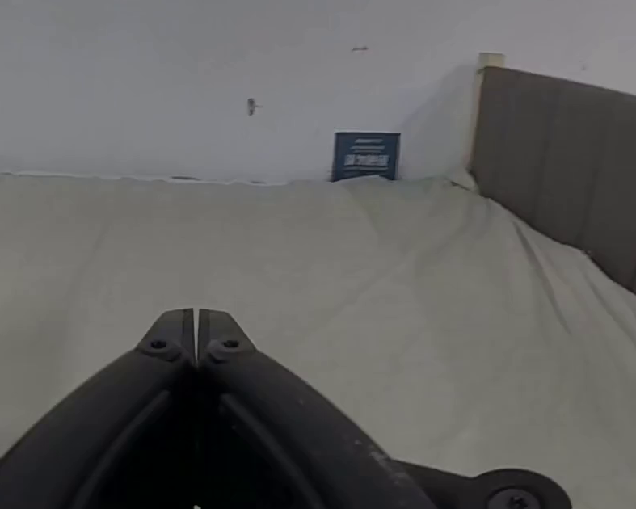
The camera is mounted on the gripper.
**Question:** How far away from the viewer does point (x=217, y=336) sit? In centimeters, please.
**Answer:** Maybe 10.1cm.

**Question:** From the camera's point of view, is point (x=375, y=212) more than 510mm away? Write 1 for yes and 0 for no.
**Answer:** 1

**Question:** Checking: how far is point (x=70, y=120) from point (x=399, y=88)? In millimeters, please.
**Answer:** I'd say 865mm.

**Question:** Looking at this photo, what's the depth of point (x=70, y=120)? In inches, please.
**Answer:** 39.9in, roughly.

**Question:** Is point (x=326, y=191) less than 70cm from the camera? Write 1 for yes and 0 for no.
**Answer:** 0

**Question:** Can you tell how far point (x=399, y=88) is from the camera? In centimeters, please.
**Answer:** 113.0cm, roughly.

